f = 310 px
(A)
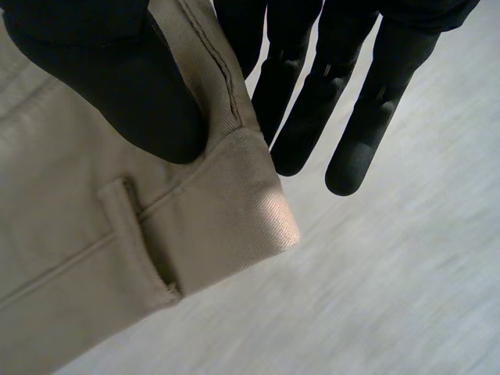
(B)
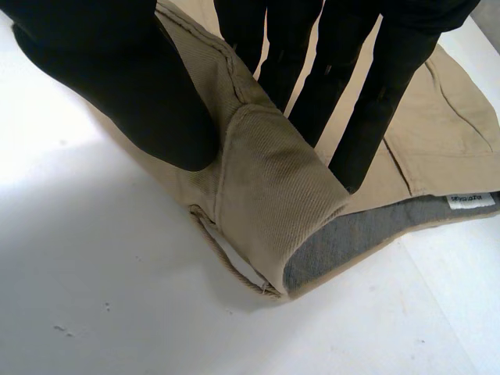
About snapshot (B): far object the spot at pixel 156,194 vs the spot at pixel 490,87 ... The spot at pixel 490,87.
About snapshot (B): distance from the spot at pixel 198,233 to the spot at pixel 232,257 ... 0.9 in.
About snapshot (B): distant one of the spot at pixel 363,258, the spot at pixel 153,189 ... The spot at pixel 363,258.
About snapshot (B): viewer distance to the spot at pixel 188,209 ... 6.6 in.
